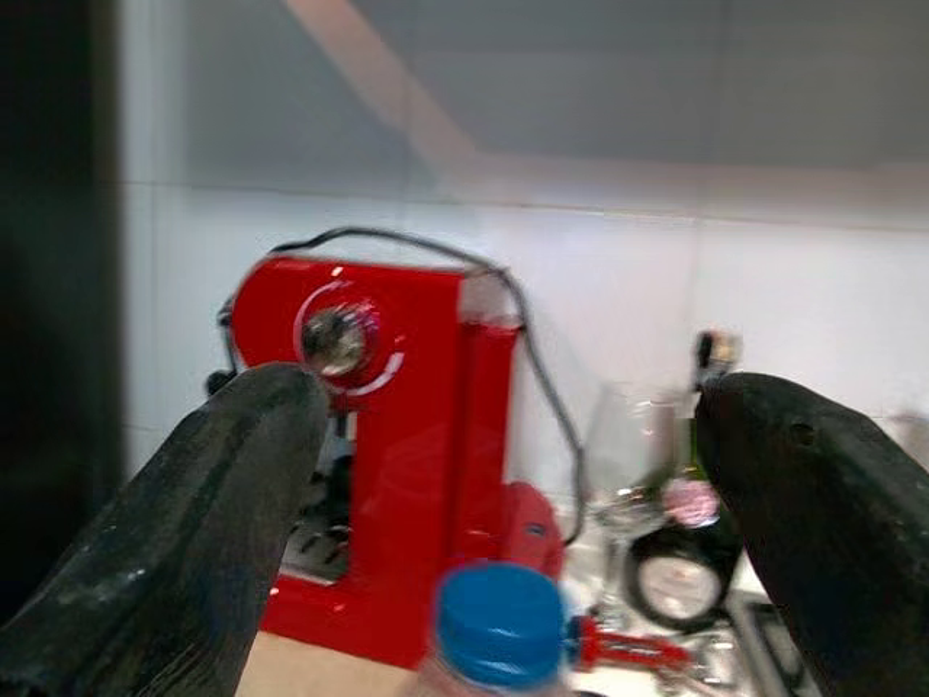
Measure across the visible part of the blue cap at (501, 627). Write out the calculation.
Real span ≈ 3.1 cm
Endpoints: (432, 621), (567, 633)
Apparent span = √((567 - 432)² + (633 - 621)²) = 136 px
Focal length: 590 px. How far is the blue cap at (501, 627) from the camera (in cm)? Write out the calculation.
Distance from the camera = focal length · real span / apparent span = 590 · 3.1 / 136 = 13.4 cm
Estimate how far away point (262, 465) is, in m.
0.073
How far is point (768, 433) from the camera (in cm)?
7.9
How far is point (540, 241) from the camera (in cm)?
56.4
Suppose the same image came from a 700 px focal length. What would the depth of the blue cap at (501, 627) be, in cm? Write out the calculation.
Distance from the camera = focal length · real span / apparent span = 700 · 3.1 / 136 = 16.0 cm
